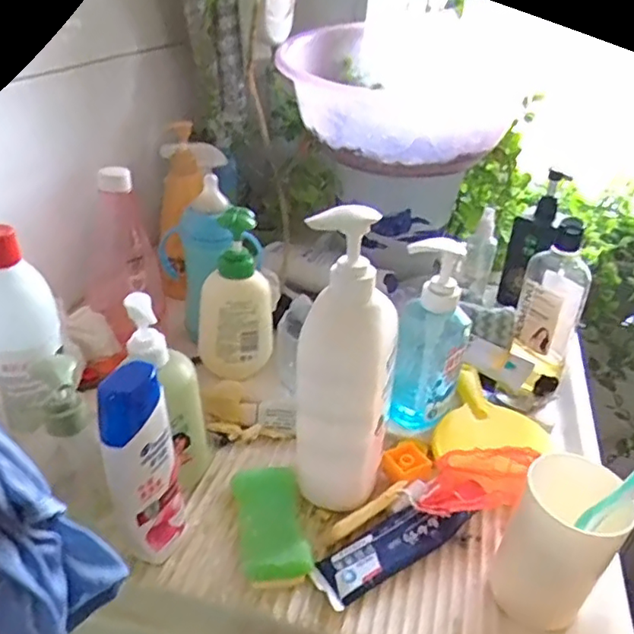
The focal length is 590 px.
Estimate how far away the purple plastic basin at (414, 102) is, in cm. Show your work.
Opposite edges: (296, 100), (519, 100)
Physical size ≈ 28.4 cm
Apparent size = 519 - 296 = 223 px
Depth = focal length · physical size / apparent size = 590 · 28.4 / 223 = 75.1 cm
